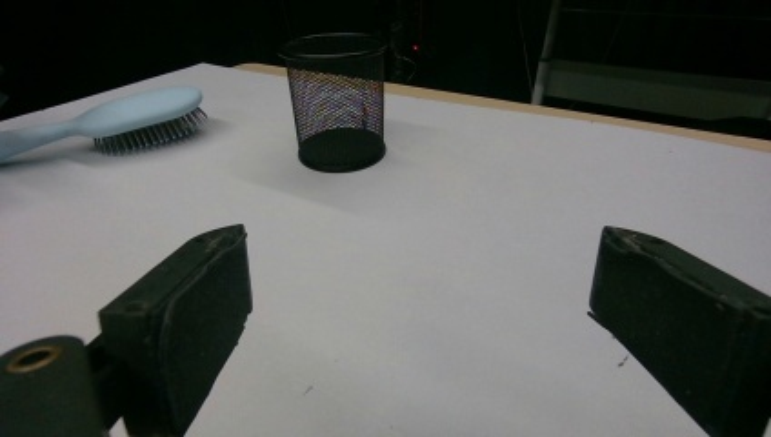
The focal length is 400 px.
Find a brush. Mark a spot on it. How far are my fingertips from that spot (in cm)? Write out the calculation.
Where the fingertips would meet: pixel (415, 240), depth ~ 11.2 cm
Brush: pixel (146, 121), depth ~ 38.5 cm
Forward = object depth - fingertip depth = 38.5 - 11.2 = 27.3 cm
Right of the fingertips ~ -24.2 cm
Down from the fingertips ~ -10.1 cm
Total distance = sqrt(forward**2 + right**2 + down**2) = sqrt(27.3**2 + (-24.2)**2 + (-10.1)**2) = 37.9 cm
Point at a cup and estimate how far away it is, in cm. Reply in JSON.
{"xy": [335, 73], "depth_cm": 29.7}
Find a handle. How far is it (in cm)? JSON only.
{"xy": [20, 141], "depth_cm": 36.6}
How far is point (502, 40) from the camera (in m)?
1.776
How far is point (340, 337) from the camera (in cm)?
20.5
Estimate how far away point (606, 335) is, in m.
0.199
